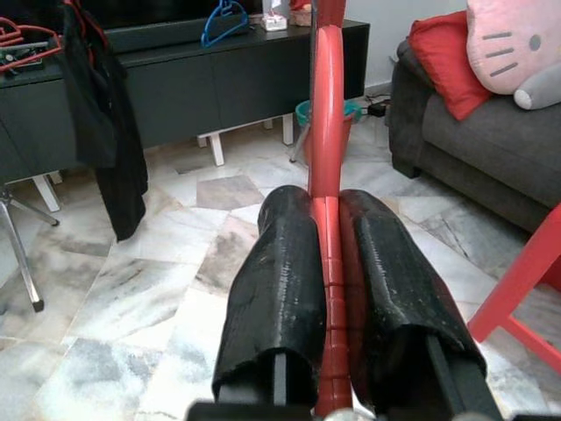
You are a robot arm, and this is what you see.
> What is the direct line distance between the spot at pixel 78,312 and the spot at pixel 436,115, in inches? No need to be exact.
About 50 in
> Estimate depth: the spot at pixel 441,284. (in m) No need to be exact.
About 0.06 m
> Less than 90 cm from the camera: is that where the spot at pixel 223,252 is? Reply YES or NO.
NO
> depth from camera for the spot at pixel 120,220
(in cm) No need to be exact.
About 114 cm
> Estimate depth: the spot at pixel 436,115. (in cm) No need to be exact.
About 117 cm
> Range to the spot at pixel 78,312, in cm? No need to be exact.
About 102 cm
